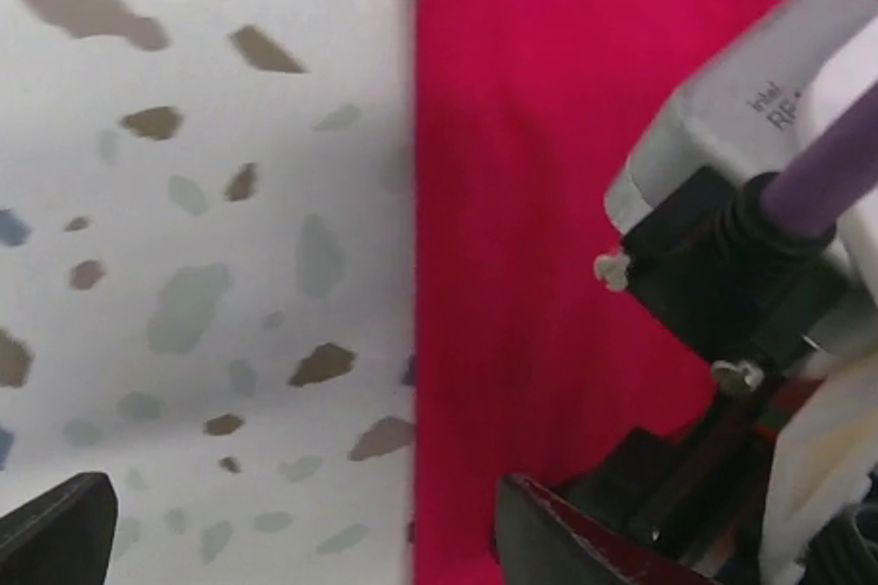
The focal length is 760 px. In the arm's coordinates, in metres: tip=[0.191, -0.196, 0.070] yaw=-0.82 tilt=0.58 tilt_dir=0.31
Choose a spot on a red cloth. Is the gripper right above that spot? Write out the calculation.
Red cloth: at (566, 10)
Going straight down, the gripper lands at: (249, 385)
Offset right in the picture ≈ 0.084 m
Offset up in the picture ≈ 0.096 m
Picture right, in the arm's axes = (cos(yaw), sin(yaw)) = (cos(-0.82), sin(-0.82)) = (0.682, -0.731)
Picture up, in the arm's axes = (-sin(yaw), cos(yaw)) = (0.731, 0.682)
Move = offset right * picture right + offset up * picture up = 0.084 * (0.682, -0.731) + 0.096 * (0.731, 0.682) = (0.127, 0.004) m
Goal = tip + move = (0.191, -0.196) + (0.127, 0.004) = (0.318, -0.192) m
Distance to move = sqrt(0.127^2 + 0.004^2) = 0.127 m
Lined up (within 0.02 m)? 0.127 >= 0.02, so no
